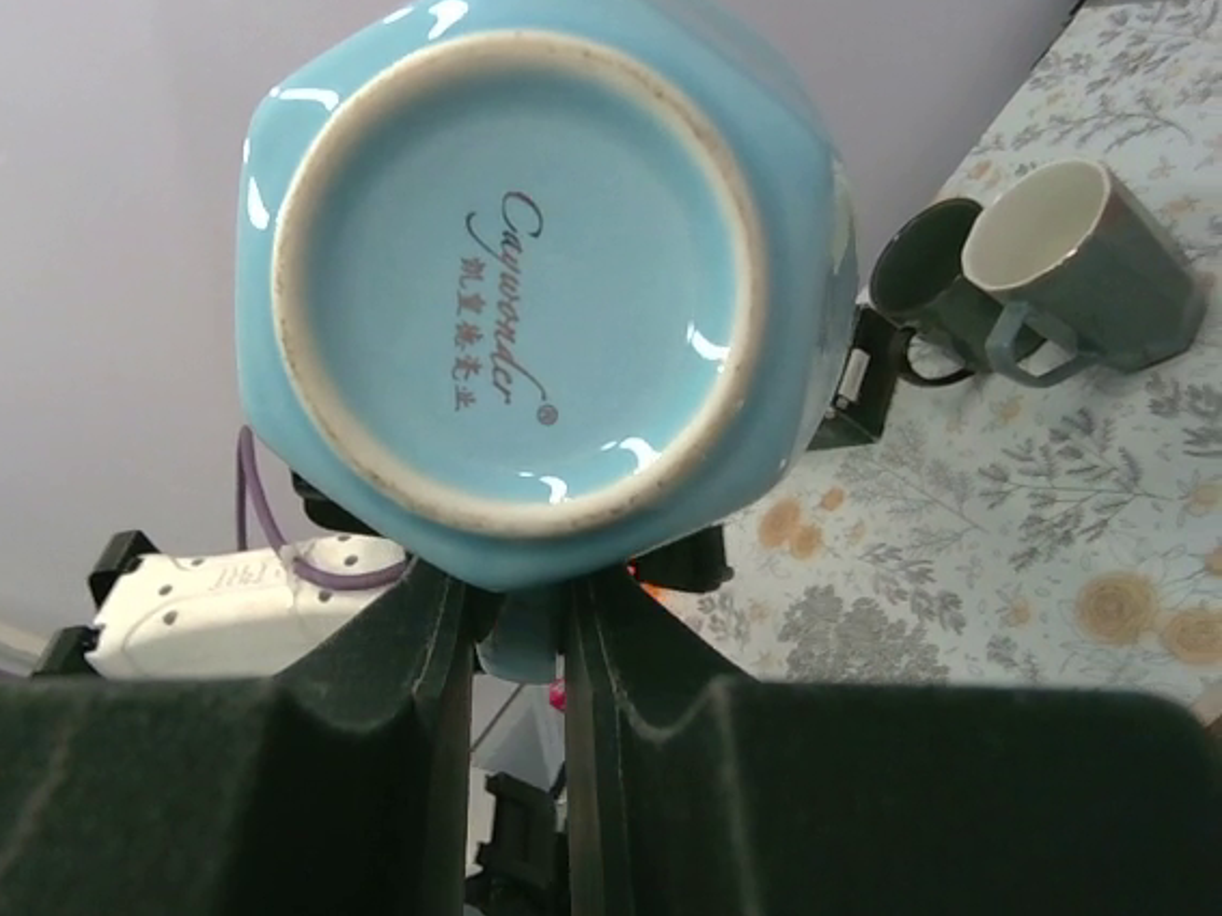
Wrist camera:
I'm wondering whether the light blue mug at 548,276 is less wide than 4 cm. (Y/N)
N.
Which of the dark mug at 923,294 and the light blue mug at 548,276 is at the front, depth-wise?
The light blue mug.
